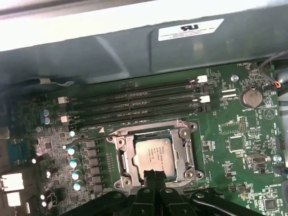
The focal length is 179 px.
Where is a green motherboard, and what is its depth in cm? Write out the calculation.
Location: (234, 148)
Edges: (29, 150), (281, 137)
Size in pixels = √((281 - 29)² + (150 - 137)²) = 252 px
Real size ≈ 29.5 cm
Depth = focal length × real size / size in pixels = 179 × 29.5 / 252 = 21.0 cm
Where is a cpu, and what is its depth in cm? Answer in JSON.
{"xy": [153, 155], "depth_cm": 19.8}
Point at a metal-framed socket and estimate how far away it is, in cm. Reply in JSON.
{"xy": [122, 159], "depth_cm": 20.4}
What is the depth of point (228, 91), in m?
0.20
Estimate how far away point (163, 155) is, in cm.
19.8
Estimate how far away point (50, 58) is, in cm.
11.2
